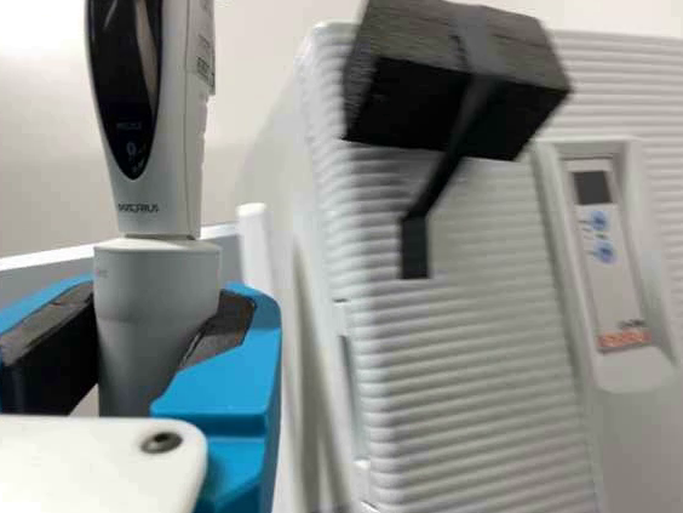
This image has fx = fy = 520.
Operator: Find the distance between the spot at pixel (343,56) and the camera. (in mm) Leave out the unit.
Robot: 296
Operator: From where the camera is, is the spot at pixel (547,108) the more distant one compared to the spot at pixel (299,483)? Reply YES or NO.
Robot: NO.
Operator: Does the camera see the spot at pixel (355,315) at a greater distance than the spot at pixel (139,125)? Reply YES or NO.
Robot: YES.
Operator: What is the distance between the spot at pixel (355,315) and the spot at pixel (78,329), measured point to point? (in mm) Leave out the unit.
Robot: 189
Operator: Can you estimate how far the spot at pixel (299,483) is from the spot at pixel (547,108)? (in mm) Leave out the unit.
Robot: 241
